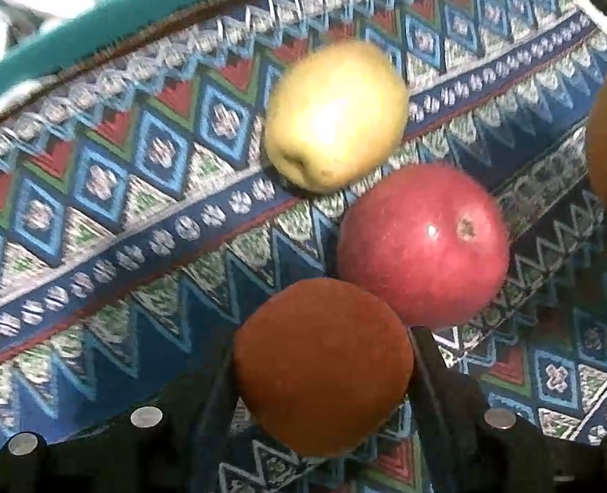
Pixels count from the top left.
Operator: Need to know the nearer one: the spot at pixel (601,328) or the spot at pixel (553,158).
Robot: The spot at pixel (601,328)
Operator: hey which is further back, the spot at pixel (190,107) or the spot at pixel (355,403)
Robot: The spot at pixel (190,107)
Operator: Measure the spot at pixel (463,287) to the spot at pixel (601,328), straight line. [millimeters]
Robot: 121 millimetres
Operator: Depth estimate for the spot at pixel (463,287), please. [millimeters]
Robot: 149 millimetres
